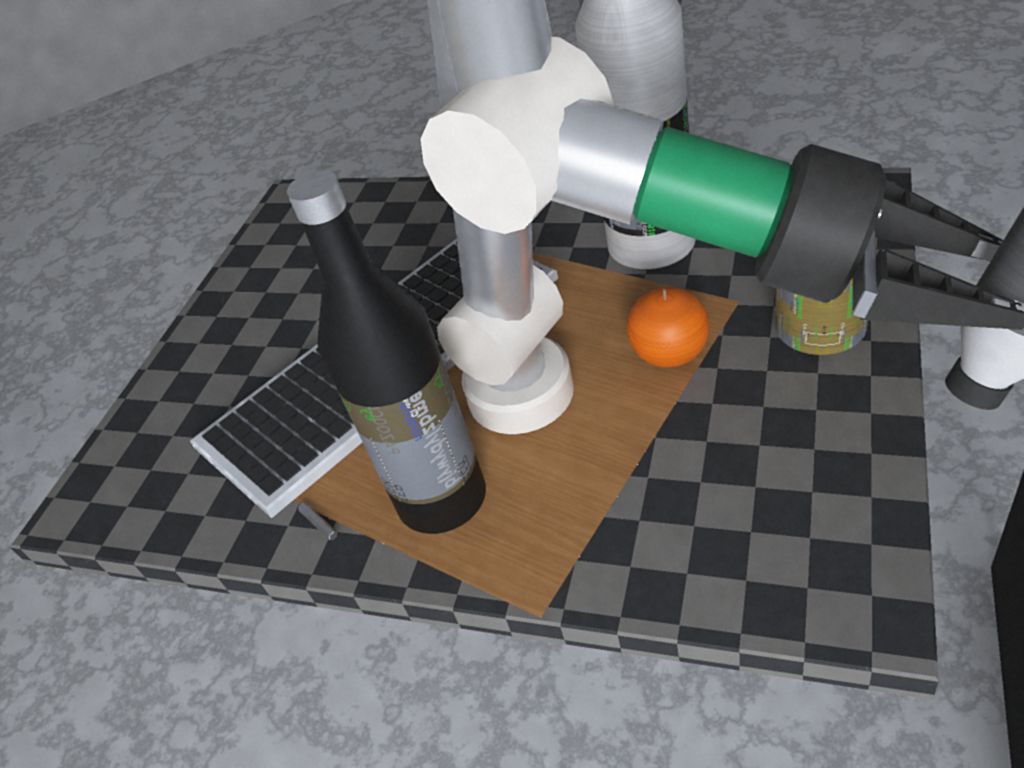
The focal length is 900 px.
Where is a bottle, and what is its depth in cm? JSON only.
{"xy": [388, 370], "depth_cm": 58.0}
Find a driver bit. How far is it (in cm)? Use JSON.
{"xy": [317, 521], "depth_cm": 72.9}
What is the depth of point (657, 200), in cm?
44.6
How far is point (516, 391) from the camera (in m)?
0.748
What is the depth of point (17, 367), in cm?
221.0
